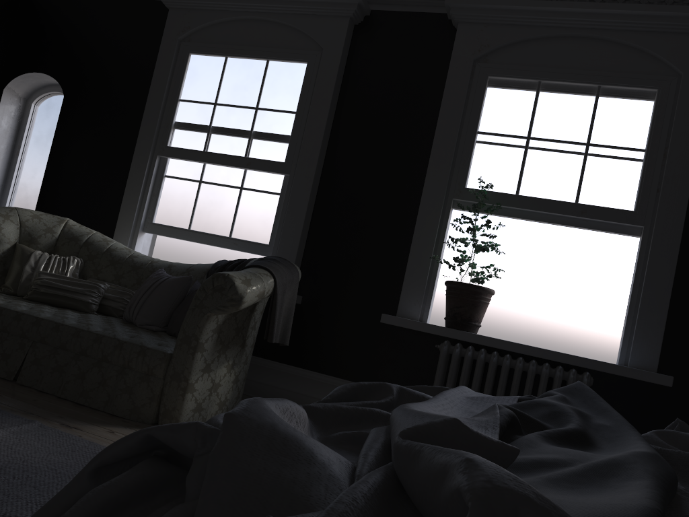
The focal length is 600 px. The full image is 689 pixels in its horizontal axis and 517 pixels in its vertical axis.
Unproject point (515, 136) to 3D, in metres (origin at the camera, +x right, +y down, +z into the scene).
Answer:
(1.31, -1.02, 4.57)

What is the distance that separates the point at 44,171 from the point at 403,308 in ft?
14.4

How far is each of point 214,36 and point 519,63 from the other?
2777mm

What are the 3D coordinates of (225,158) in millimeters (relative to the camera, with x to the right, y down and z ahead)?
(-1062, -994, 5304)

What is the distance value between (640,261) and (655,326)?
46 cm

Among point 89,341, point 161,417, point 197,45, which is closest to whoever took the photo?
point 161,417

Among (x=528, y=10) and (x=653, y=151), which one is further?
(x=528, y=10)

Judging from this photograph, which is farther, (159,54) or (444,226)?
(159,54)

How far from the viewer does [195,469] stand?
0.71m

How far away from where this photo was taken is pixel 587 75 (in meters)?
4.45

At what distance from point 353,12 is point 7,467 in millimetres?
4234

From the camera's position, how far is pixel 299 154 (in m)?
5.11

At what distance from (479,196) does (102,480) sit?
4.08 m

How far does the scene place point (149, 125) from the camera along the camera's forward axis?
18.2ft

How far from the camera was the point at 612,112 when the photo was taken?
4.38m

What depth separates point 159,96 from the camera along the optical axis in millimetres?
5575

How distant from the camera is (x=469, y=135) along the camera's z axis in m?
4.66

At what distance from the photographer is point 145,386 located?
11.4 ft

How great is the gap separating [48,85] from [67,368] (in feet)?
14.0

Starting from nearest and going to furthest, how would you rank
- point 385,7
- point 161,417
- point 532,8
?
1. point 161,417
2. point 532,8
3. point 385,7

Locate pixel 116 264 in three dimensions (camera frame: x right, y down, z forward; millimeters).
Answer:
(-1847, -50, 4822)

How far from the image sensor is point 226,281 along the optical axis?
11.0 feet

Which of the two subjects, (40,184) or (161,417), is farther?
(40,184)
